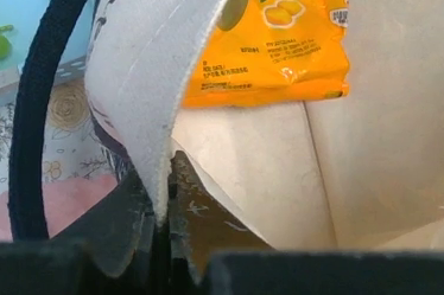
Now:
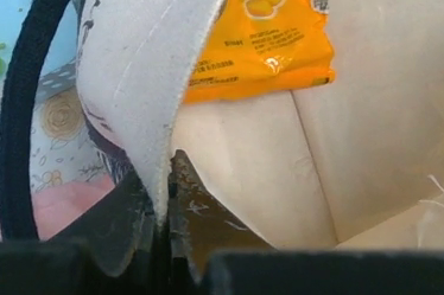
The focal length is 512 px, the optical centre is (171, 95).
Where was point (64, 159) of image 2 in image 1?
[65, 150]
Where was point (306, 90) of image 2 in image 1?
[319, 103]
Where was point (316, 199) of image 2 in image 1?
[320, 214]
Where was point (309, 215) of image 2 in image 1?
[312, 229]
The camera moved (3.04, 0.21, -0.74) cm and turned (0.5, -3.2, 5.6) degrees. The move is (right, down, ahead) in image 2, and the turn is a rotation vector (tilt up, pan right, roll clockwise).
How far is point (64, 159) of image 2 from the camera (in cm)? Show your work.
Match in image 1: (65, 150)
Lens distortion: small
With the camera's turn undone = (65, 150) rotated by (-0.5, 3.2, -5.6) degrees = (100, 163)
Disparity in x = 100 - 64 = 36 px
Pixels from centre = 100 - 171 = -71 px
Depth = (focal length * move right - pixels from centre * move ahead) / disparity = (512 * 3.04 - (-71) * (-0.74)) / 36 = (1556.48 - 52.54) / 36 = 1503.94 / 36 = 41.8 cm
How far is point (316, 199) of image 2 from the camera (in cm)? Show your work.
Match in image 1: (320, 214)
Lens distortion: small
With the camera's turn undone = (320, 214) rotated by (-0.5, 3.2, -5.6) degrees = (363, 204)
Disparity in x = 363 - 316 = 47 px
Pixels from centre = 363 - 171 = 192 px
Depth = (focal length * move right - pixels from centre * move ahead) / disparity = (512 * 3.04 - 192 * (-0.74)) / 47 = (1556.48 - (-142.08)) / 47 = 1698.56 / 47 = 36.1 cm
